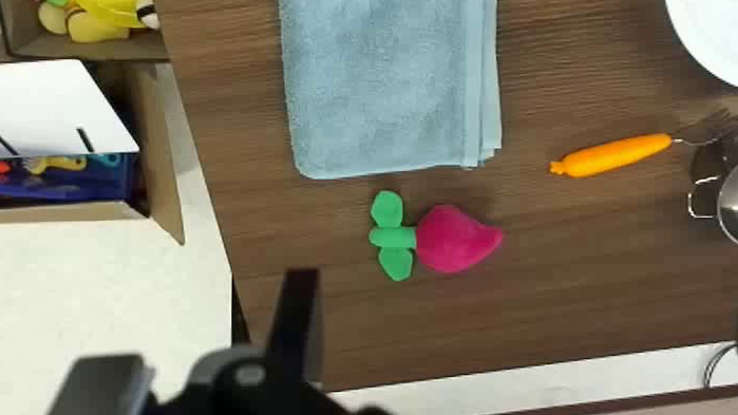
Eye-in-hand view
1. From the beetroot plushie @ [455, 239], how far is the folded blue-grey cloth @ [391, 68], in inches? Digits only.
6.1
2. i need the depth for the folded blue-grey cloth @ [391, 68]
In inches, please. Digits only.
24.1
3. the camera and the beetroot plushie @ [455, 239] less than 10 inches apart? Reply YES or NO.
NO.
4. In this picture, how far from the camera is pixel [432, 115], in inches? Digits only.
24.6
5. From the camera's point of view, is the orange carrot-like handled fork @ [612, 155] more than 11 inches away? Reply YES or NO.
YES.
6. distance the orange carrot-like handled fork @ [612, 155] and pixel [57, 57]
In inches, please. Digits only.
32.5
